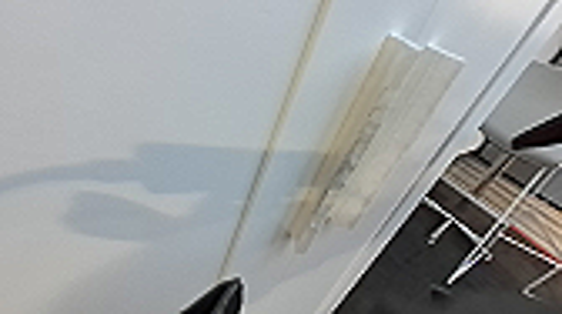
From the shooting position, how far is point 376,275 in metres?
1.511

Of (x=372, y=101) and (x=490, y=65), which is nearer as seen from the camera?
(x=372, y=101)

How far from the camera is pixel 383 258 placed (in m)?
1.612

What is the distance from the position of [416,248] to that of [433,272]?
0.158 meters

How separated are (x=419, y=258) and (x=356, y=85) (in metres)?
1.744

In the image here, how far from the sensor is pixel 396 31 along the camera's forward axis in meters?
0.223

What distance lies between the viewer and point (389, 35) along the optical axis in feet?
0.721

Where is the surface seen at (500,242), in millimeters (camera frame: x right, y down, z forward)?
(1544, 533, 2063)

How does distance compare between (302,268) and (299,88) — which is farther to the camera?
(302,268)

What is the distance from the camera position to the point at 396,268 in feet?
5.189

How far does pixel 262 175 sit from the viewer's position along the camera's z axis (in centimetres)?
24.7

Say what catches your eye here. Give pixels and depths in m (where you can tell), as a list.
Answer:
- white chair (520, 118): 1.298 m
- handles (376, 141)

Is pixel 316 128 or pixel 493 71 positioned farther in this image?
pixel 493 71

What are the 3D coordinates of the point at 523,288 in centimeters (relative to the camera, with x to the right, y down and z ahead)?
(143.6, 72.2, 173.5)

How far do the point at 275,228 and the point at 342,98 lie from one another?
158mm

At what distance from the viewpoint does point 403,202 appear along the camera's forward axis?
0.579 meters

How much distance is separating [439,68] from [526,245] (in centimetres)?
258.0

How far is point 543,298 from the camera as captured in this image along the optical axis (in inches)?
67.21
